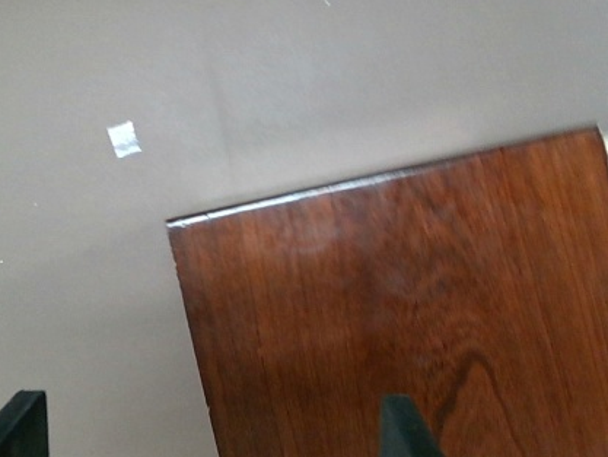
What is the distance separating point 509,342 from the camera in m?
0.338

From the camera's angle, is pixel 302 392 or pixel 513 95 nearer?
pixel 302 392

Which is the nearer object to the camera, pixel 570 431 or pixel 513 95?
pixel 570 431

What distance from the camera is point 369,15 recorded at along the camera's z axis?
0.518 meters

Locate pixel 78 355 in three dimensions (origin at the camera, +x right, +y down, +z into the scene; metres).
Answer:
(-0.214, 0.120, 0.523)

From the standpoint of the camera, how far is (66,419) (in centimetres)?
52.7

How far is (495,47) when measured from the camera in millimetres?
531

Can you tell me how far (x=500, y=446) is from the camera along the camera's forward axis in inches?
13.53

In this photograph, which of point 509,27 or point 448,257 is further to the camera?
point 509,27

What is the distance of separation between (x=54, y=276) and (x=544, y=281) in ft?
1.349

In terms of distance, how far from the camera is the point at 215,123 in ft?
1.690

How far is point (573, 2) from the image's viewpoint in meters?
0.533

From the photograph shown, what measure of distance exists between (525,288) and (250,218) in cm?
16.2

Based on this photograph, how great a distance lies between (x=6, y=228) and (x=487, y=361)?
42.5cm

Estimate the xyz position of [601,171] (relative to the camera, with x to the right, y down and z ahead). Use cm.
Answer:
(16.7, -3.3, 33.3)

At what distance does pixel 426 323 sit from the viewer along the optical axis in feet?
1.092

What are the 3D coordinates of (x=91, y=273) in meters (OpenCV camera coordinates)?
(-0.200, 0.042, 0.517)

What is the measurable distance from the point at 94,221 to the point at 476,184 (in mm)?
347

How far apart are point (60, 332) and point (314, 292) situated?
31.1 centimetres

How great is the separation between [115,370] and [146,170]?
19.1 centimetres

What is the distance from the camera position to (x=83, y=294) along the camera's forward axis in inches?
20.41
